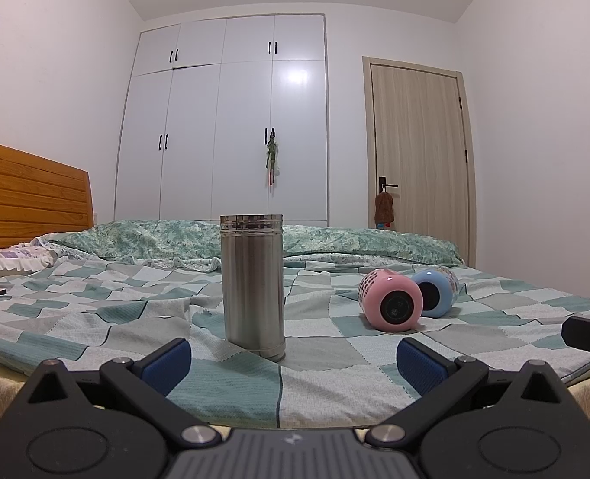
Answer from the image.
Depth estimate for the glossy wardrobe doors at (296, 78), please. ~7.7ft
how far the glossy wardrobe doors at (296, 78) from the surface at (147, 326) ~8.0ft
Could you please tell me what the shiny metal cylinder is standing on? A checkered bed cover
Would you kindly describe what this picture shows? A black gripper faces a bed with a checkered cover, where a metal cylinder stands near a pink and a blue rounded object, with a white wardrobe and a wooden door behind.
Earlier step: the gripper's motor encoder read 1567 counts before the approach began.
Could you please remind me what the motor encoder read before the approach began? 1567 counts
